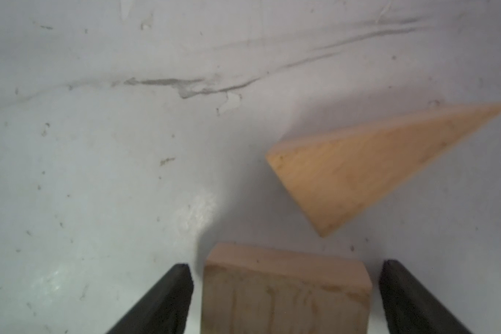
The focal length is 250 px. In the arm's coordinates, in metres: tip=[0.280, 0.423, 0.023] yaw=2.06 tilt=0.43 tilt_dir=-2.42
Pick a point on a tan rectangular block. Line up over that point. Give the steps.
Tan rectangular block: at (288, 302)
Spot straight below the gripper: (284, 277)
Gap right in the picture: about 0.003 m
Gap up in the picture: about -0.004 m
Picture right, in the arm's axes = (cos(yaw), sin(yaw)) = (cos(2.06), sin(2.06)) = (-0.470, 0.883)
Picture up, in the arm's axes = (-sin(yaw), cos(yaw)) = (-0.883, -0.470)
Move = gap right * picture right + gap up * picture up = 0.003 * (-0.470, 0.883) + (-0.004) * (-0.883, -0.470) = (0.002, 0.005) m
New position = tip + move = (0.280, 0.423) + (0.002, 0.005) = (0.282, 0.428) m
Length of the move = sqrt(0.002^2 + 0.005^2) = 0.005 m
Lined up before the move (within 0.02 m)? 0.005 < 0.02, so yes
